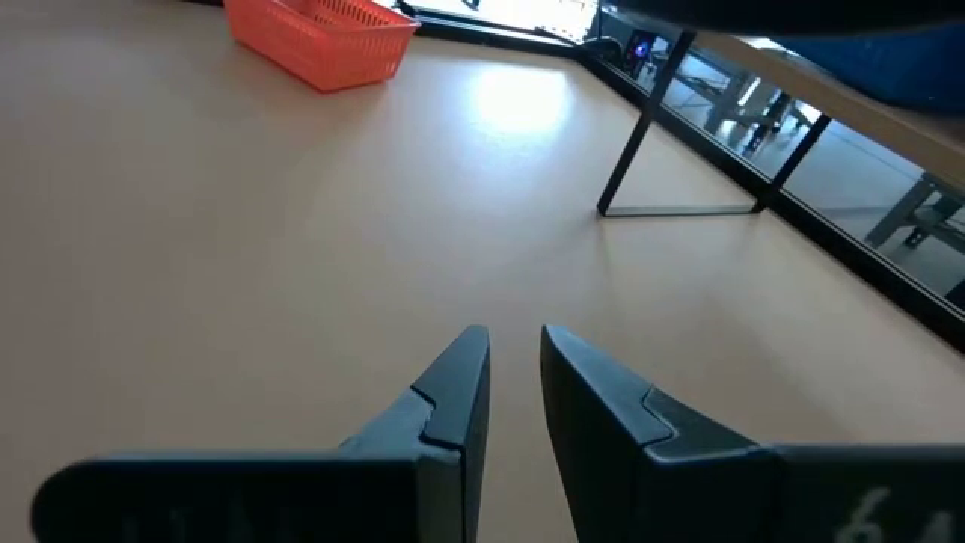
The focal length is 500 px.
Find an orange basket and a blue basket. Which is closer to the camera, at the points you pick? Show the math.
Orange basket: at (336, 39), depth: about 38.3 cm
Blue basket: at (899, 67), depth: about 23.7 cm
Compare the depths: 23.7 < 38.3
Closer to the camera: blue basket
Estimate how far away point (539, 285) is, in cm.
30.0
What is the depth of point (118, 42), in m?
0.38
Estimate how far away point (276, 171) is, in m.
0.31
